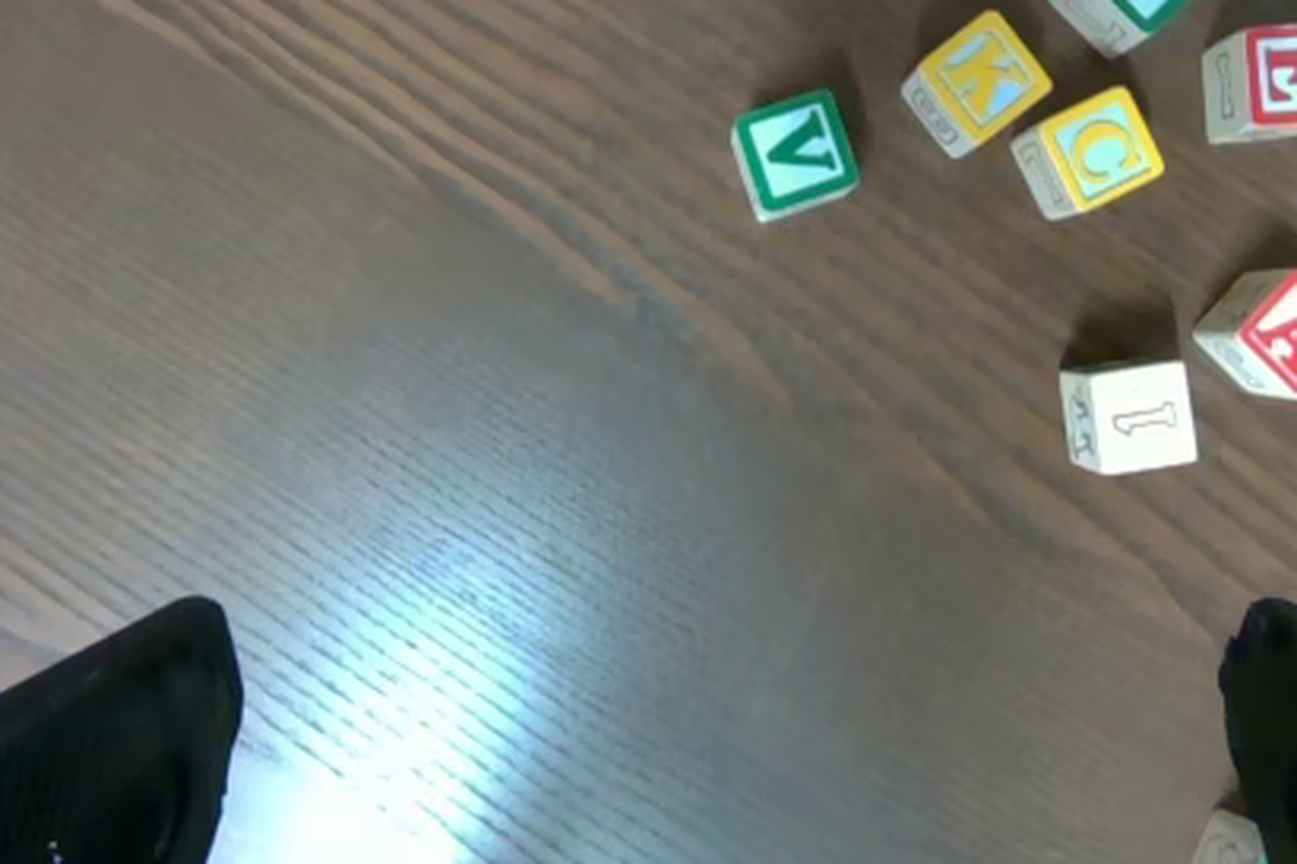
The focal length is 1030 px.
how wide the white cube at (1127, 403) is? Report lengths in cm. Reply in plain English. -> Width-wise, the white cube at (1127, 403) comes in at 3.5 cm.
I want to know how far the green-marked cube at (795, 159) is from the camera. Report lengths in cm. Reply in plain English. -> The green-marked cube at (795, 159) sits 30.2 cm from the camera.
Does the green-marked cube at (795, 159) fit in 5 cm of space side to side? Write 1 for yes and 0 for no. -> 1
